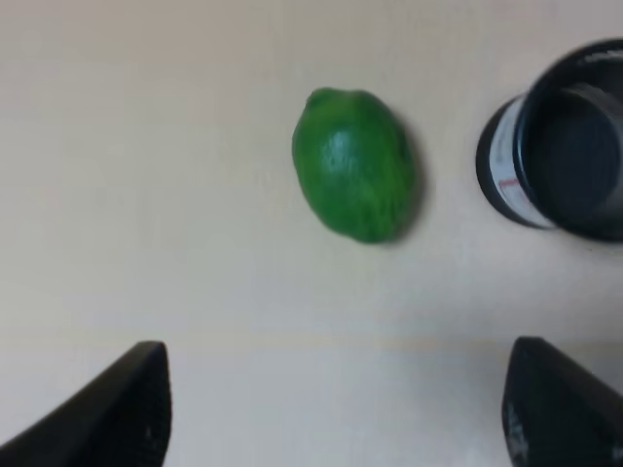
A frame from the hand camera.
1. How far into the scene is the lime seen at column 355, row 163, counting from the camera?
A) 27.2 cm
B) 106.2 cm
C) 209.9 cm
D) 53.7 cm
A
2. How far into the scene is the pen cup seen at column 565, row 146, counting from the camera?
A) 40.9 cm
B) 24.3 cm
B
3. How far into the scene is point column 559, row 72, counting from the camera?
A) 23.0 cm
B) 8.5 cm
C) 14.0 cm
A
